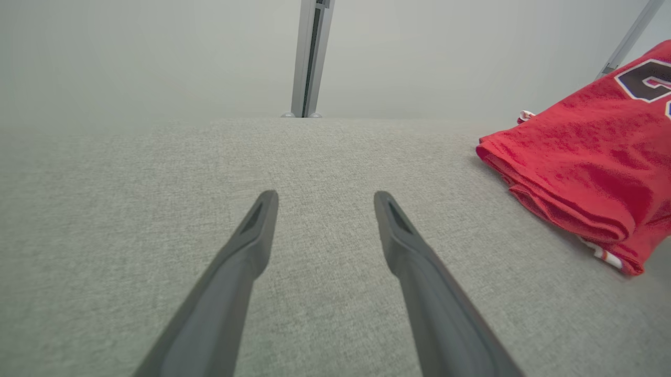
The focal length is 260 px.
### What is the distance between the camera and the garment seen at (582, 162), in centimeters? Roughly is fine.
22 cm.

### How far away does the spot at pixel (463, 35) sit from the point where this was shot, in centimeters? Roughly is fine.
65 cm.

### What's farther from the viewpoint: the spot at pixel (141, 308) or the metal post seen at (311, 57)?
The metal post seen at (311, 57).

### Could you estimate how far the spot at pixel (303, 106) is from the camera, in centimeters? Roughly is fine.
64 cm.

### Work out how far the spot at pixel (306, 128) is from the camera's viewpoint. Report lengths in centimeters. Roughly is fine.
30 cm.

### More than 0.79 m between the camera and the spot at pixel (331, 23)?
No.

